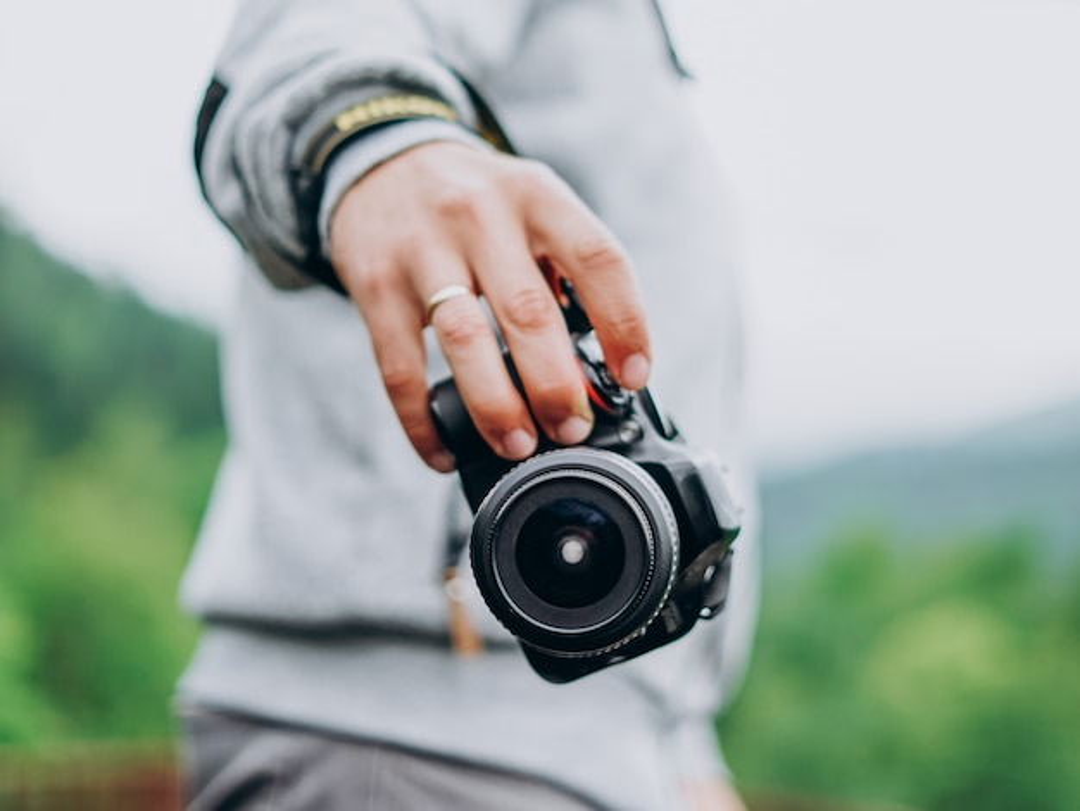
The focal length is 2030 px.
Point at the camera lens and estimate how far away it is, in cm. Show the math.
Pixel: (575, 551)
Endpoints: (528, 642), (623, 458)
Apparent span = √((623 - 528)² + (642 - 458)²) = 207 px
True span ≈ 6.6 cm
Depth = focal length · true span / apparent span = 2030 · 6.6 / 207 = 64.7 cm
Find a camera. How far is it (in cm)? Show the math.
Pixel: (596, 527)
Endpoints: (506, 354), (658, 644)
Apparent span = √((658 - 506)² + (644 - 354)²) = 327 px
True span ≈ 10.5 cm
Depth = focal length · true span / apparent span = 2030 · 10.5 / 327 = 65.2 cm
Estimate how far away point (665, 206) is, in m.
0.830
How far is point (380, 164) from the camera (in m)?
0.626
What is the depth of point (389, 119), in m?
0.639
